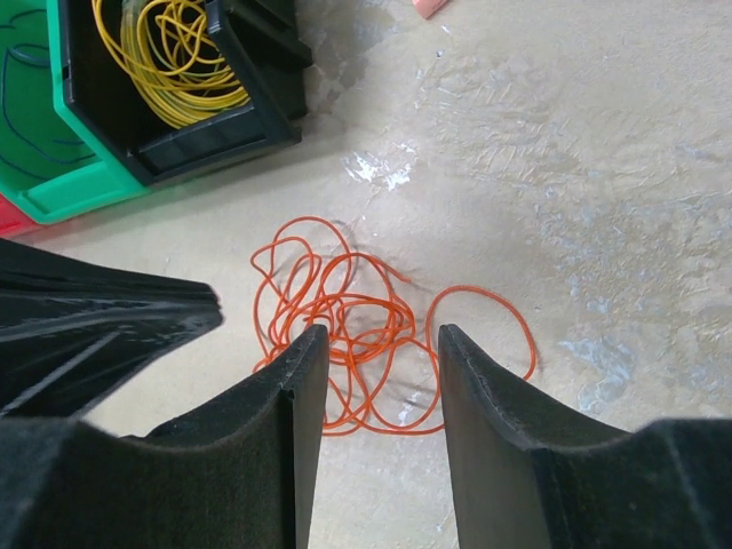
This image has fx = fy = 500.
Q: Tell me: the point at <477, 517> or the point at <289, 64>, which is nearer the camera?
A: The point at <477, 517>
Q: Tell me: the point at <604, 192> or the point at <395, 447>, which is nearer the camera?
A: The point at <604, 192>
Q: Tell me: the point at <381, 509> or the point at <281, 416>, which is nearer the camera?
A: The point at <281, 416>
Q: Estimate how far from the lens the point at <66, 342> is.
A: 0.158 metres
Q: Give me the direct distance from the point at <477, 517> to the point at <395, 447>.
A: 0.188 metres
